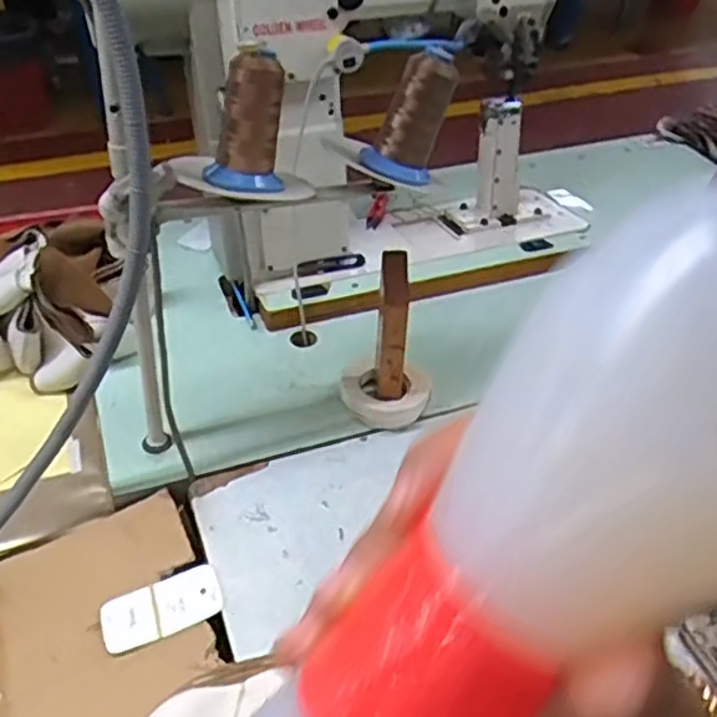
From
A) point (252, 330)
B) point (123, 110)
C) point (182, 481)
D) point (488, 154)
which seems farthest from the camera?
point (488, 154)

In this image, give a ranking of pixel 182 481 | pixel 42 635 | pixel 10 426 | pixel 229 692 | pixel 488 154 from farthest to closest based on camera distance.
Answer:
pixel 488 154 > pixel 10 426 > pixel 182 481 > pixel 42 635 > pixel 229 692

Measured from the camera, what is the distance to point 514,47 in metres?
0.962

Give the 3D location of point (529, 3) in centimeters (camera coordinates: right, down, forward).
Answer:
(20.8, -43.2, 92.1)

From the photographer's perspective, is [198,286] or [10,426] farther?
[198,286]

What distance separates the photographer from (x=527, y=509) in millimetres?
145

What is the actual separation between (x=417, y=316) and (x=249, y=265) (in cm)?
23.2

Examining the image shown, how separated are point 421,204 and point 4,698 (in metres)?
0.826

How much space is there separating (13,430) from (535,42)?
0.790m

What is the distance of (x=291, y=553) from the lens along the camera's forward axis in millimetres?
707

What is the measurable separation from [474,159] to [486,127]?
0.259ft

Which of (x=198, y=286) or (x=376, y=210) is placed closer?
(x=198, y=286)

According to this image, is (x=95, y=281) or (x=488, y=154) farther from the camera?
(x=488, y=154)

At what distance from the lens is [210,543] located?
27.99 inches

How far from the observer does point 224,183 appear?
642 mm

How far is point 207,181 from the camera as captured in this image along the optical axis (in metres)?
0.644

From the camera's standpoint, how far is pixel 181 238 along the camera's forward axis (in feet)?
3.624

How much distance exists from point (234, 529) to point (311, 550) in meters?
0.078

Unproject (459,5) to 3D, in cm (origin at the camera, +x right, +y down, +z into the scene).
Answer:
(12.4, -43.1, 92.6)

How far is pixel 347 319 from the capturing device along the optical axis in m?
0.957

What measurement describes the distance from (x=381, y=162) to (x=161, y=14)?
0.342 m

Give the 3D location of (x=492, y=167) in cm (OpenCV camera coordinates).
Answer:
(19.3, -27.5, 109.0)

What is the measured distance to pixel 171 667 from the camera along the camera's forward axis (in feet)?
2.072
